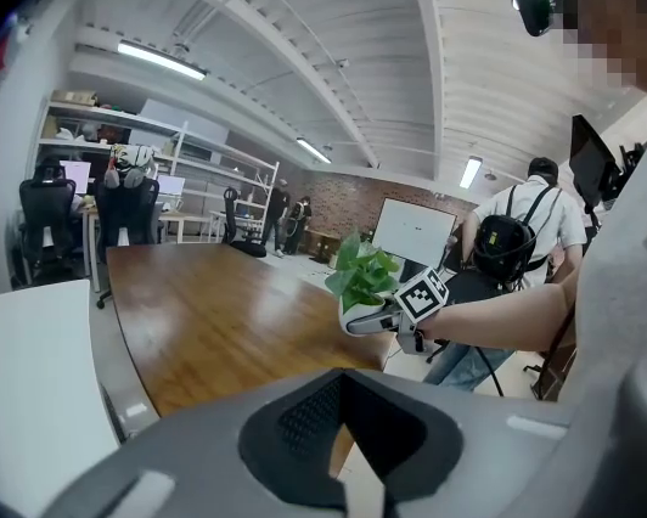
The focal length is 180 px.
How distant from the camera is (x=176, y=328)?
0.956ft

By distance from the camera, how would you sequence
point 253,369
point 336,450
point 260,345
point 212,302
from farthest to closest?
point 212,302 > point 260,345 > point 253,369 > point 336,450

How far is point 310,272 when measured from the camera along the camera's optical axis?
3.602 metres

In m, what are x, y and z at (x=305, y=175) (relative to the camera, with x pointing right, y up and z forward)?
(-0.533, 2.449, 5.261)

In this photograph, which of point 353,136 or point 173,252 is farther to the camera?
point 353,136

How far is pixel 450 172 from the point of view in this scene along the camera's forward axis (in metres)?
3.257

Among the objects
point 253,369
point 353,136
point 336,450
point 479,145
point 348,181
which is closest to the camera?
point 336,450

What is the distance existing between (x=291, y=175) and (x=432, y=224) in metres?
4.024

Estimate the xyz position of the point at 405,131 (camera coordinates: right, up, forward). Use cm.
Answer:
(132.5, 218.4, 265.8)

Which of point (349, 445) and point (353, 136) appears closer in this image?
point (349, 445)

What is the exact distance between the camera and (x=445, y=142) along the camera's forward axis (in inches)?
96.52

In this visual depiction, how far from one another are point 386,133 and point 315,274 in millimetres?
2951

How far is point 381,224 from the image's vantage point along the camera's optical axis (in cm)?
299.6

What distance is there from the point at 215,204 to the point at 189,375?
15.371ft

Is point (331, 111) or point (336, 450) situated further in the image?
point (331, 111)

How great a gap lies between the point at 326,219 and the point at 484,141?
384.2cm

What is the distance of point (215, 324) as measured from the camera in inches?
13.55

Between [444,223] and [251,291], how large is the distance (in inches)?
112.05

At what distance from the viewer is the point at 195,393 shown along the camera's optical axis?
18.4 cm

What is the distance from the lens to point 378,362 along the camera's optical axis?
0.346 metres

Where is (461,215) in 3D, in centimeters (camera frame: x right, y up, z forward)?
(295.8, 101.3, 337.9)

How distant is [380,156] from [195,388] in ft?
15.709

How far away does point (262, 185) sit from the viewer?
3611 mm
